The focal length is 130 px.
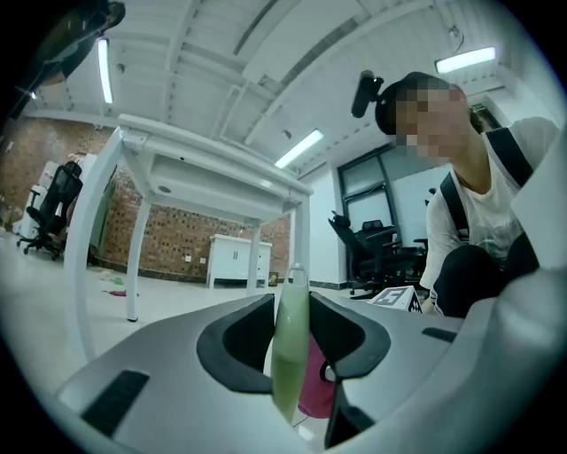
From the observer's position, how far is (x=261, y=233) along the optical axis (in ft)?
9.618

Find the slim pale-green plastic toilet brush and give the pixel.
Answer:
[290,351]

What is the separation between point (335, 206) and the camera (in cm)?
254.2

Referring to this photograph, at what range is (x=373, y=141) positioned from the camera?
2.134m

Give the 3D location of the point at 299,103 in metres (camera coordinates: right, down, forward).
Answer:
(0.157, -2.115, 1.799)

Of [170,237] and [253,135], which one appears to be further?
[253,135]

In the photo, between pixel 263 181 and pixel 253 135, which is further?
pixel 253 135

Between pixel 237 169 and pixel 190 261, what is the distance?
2.228m

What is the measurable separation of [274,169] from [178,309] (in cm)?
120.4

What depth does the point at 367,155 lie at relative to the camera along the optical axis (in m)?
2.441

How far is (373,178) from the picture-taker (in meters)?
2.353

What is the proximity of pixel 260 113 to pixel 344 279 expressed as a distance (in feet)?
10.597

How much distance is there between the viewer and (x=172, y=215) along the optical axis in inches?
72.07

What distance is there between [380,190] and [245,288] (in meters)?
2.943

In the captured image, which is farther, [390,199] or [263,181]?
[390,199]

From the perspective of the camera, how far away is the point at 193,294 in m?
1.249

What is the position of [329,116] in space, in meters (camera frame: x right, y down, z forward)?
(0.724, -2.040, 2.002)

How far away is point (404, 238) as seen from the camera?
176.3cm
